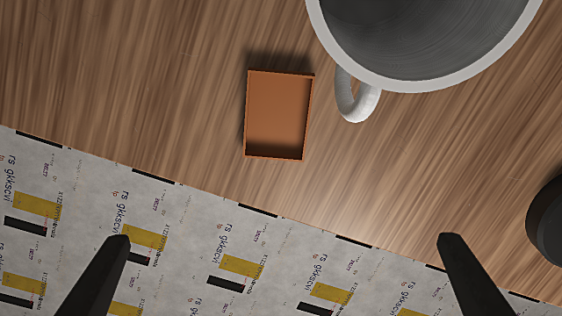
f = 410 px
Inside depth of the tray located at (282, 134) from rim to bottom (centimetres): 0.8 centimeters
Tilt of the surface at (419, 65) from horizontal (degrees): 87°
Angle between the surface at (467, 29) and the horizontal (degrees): 87°
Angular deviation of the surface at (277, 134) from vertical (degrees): 90°
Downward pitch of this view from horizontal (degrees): 65°
